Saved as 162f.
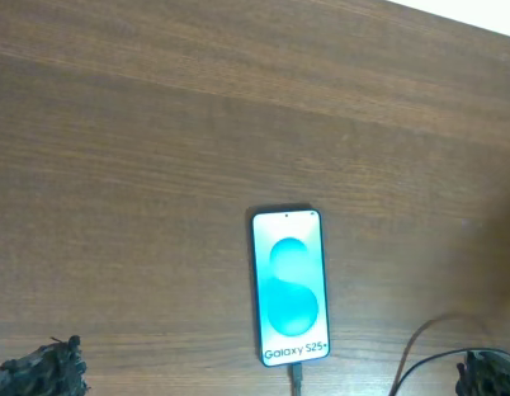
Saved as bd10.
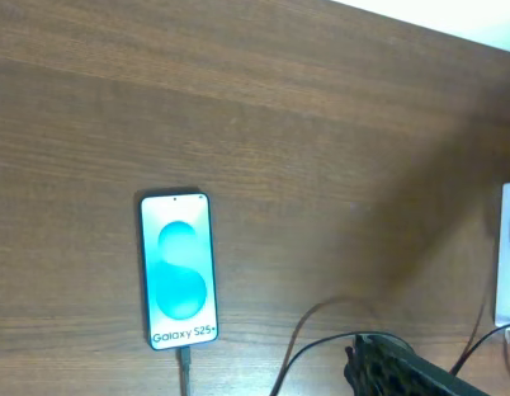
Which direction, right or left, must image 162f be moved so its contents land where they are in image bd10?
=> Left
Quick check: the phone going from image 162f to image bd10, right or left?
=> Left
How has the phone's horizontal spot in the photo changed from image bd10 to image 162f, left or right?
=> Right
